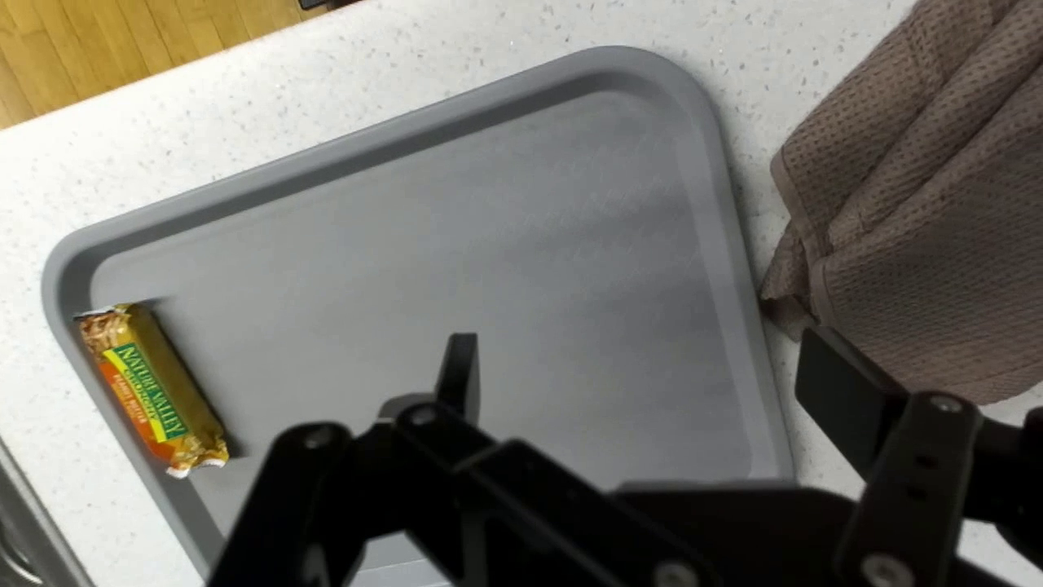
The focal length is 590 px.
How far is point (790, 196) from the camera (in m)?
0.291
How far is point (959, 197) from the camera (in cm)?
25.9
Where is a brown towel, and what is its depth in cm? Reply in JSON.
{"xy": [929, 244], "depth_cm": 27.6}
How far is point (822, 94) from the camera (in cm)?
29.5
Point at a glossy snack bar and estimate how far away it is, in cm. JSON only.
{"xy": [156, 388], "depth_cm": 36.5}
